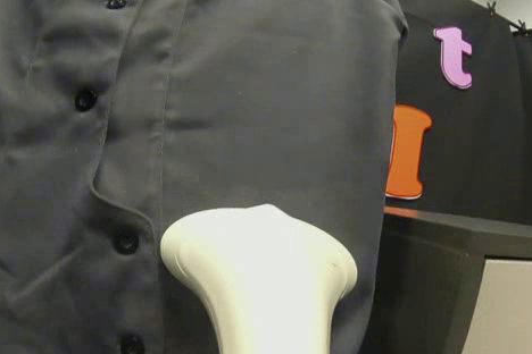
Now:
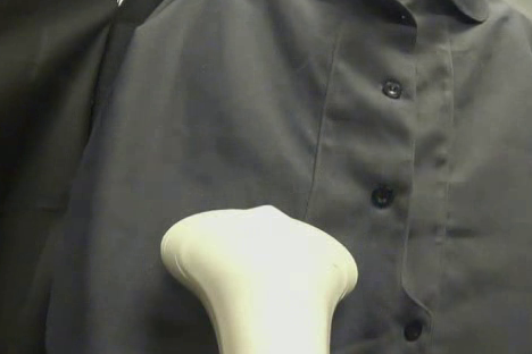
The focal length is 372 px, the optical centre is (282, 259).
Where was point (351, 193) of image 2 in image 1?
[54, 102]
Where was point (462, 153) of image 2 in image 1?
[192, 45]
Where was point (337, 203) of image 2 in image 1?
[39, 115]
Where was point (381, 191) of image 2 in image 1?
[84, 94]
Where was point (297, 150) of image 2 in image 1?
[9, 77]
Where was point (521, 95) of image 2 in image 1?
out of view
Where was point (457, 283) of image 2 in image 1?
[186, 183]
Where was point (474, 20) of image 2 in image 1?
out of view
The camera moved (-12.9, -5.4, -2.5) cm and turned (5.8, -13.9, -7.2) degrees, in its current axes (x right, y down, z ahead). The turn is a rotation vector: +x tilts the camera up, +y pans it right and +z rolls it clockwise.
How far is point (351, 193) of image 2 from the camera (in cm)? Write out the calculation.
In image 1: (54, 102)
Lens distortion: too large to triangulate
Depth by eye ≈ 24.8 cm
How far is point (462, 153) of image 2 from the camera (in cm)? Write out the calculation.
In image 1: (192, 45)
Lens distortion: too large to triangulate
Depth by eye ≈ 25.7 cm
